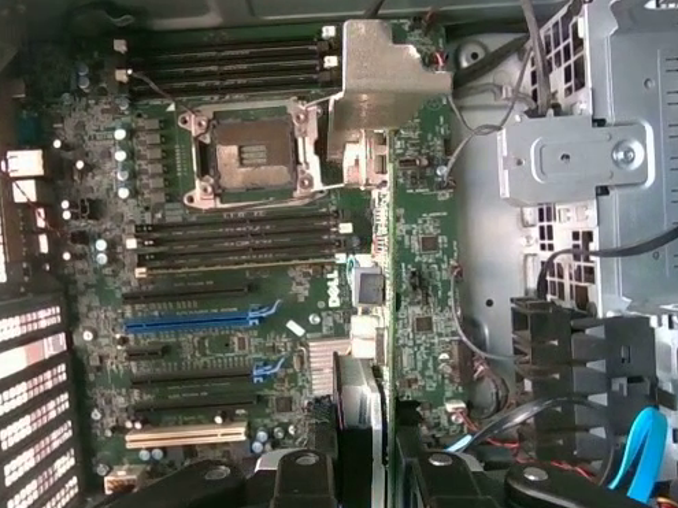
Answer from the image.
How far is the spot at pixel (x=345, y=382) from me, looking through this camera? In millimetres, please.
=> Approximately 152 millimetres.
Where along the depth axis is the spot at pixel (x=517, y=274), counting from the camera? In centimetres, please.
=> I'd say 41.1 centimetres.
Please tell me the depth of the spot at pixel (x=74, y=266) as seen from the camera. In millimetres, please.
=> Approximately 383 millimetres.
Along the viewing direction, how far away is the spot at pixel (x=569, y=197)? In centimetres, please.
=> The camera is 31.5 centimetres from the spot at pixel (x=569, y=197).
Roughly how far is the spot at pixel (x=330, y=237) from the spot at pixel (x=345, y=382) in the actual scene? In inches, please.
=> Roughly 9.4 inches in a straight line.
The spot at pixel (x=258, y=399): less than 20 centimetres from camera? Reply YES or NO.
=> NO
